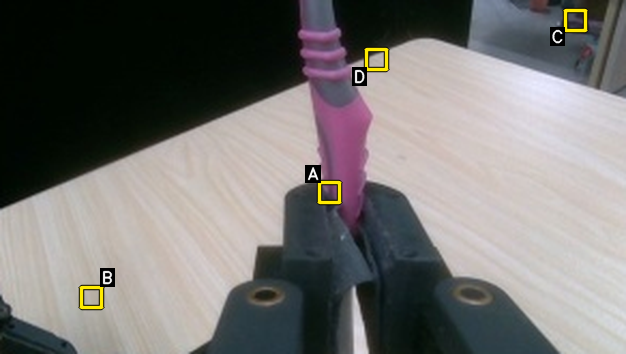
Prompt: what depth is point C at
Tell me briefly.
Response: 210.4 centimetres.

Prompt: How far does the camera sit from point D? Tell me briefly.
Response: Roughly 54.6 centimetres from the viewpoint.

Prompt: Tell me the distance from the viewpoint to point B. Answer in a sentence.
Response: The camera is 30.8 centimetres from point B.

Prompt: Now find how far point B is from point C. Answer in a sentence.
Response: I get 235.3 centimetres.

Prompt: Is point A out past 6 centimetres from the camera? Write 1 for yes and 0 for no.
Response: 1

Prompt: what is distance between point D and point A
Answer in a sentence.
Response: I'd say 47.7 centimetres.

